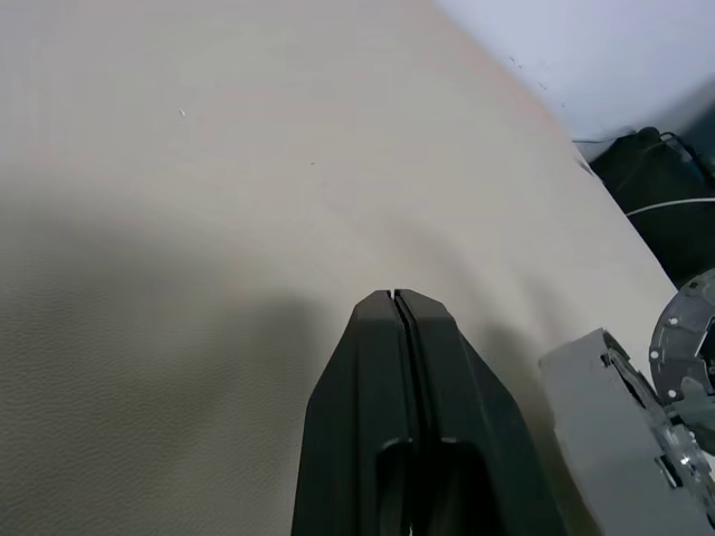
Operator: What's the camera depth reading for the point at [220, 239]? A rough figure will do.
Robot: 0.15 meters
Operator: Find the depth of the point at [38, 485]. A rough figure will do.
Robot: 0.08 meters
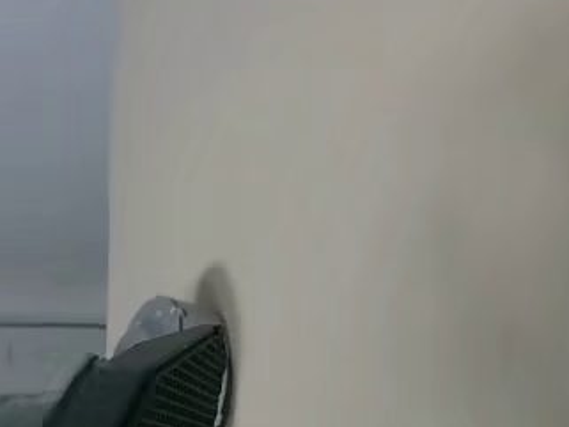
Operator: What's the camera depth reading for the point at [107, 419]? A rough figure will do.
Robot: 0.07 meters
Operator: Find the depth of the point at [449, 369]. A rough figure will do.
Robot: 0.17 meters
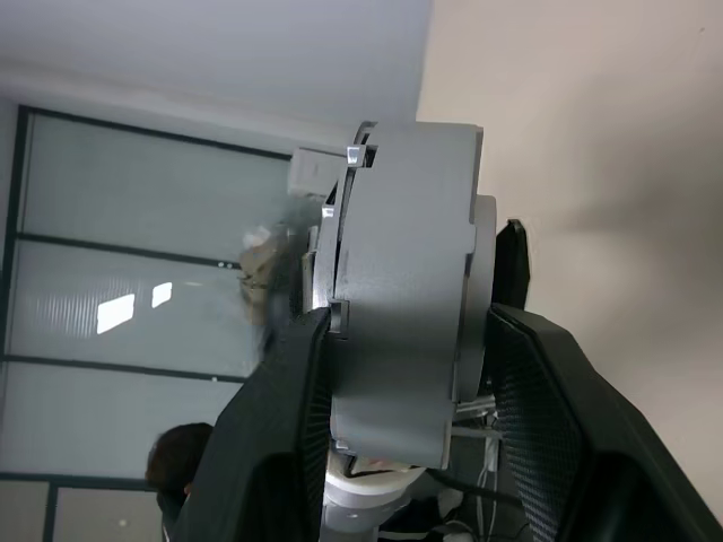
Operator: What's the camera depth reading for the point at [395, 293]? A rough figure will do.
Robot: 0.09 meters
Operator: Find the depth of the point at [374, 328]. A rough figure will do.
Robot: 0.09 meters
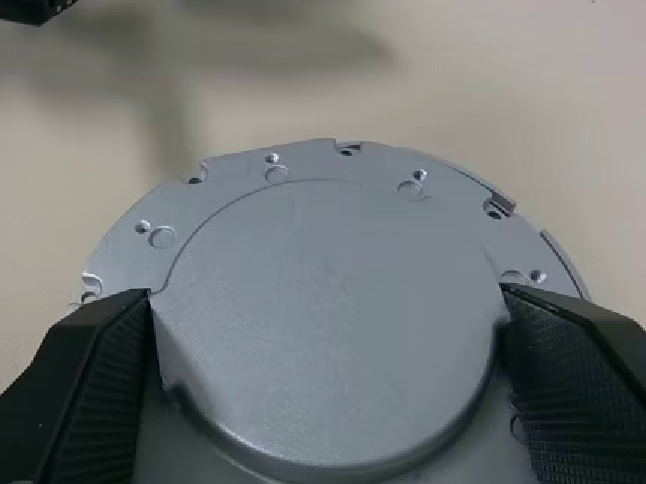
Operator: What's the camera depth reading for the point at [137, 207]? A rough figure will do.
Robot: 0.11 meters
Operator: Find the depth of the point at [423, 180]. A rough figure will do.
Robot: 0.12 meters
